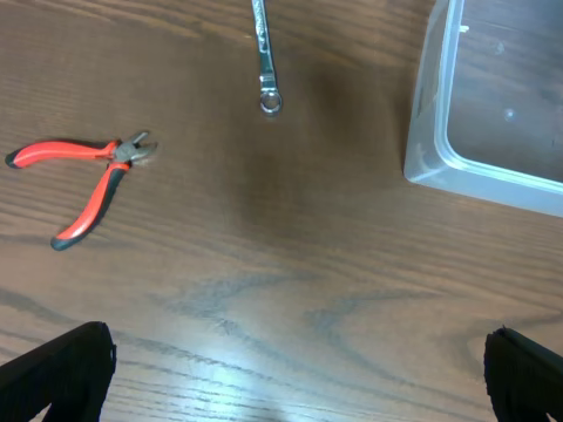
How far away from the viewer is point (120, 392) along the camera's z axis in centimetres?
28.7

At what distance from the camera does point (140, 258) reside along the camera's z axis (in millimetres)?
300

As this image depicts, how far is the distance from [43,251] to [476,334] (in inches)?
13.62

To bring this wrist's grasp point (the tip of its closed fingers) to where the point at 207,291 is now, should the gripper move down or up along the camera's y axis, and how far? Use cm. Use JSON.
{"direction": "down", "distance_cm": 2.8}

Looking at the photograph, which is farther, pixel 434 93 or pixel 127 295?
pixel 127 295

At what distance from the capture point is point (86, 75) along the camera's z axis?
32.0 cm

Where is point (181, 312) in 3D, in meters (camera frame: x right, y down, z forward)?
(-0.076, 0.078, 0.296)

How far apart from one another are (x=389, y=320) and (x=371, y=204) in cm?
9.4

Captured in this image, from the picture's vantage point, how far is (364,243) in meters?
0.305

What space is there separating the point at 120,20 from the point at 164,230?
0.184 m

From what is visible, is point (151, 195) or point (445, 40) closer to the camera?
point (445, 40)

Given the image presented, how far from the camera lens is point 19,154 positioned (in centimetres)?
30.1

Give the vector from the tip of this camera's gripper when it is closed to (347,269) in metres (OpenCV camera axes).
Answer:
(0.049, 0.012, 0.207)

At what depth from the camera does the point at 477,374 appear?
0.961 feet

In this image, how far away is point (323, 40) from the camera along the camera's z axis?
329 millimetres

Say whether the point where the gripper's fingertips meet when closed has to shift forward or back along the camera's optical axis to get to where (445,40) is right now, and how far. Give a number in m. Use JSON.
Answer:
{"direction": "forward", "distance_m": 0.132}

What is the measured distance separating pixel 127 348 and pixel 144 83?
211mm

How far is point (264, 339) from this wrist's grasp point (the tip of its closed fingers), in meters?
0.210

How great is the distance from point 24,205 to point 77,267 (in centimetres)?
6.5

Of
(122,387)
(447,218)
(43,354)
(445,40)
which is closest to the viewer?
(43,354)

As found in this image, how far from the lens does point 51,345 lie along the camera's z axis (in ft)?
0.264

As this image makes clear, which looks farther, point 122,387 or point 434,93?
point 122,387

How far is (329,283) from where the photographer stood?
30.0cm

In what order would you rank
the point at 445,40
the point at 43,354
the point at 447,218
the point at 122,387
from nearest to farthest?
1. the point at 43,354
2. the point at 445,40
3. the point at 122,387
4. the point at 447,218

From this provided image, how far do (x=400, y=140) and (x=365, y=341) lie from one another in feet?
0.550

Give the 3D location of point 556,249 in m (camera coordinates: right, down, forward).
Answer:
(0.232, 0.032, 0.307)

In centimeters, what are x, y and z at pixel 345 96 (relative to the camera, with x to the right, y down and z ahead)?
(5.5, -9.7, 32.2)
